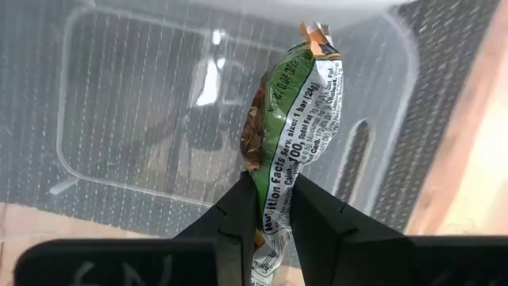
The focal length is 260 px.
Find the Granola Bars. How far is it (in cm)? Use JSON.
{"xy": [297, 111], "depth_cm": 8.2}
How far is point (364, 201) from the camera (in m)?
0.193
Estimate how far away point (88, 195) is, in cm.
19.3
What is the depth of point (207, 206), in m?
0.194
